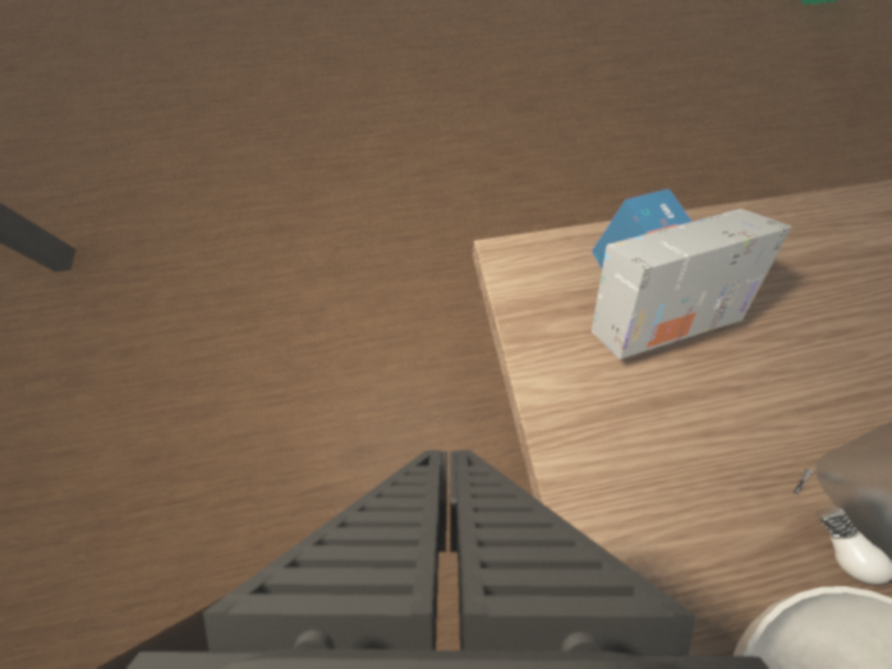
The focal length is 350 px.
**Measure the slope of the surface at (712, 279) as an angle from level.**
Approximately 61 degrees

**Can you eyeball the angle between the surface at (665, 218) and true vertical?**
Approximately 90 degrees

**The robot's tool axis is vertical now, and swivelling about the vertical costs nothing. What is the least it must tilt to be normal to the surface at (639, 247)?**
Approximately 29 degrees

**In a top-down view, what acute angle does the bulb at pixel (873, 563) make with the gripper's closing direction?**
Approximately 69 degrees

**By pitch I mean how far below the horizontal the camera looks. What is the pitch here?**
Approximately 68 degrees

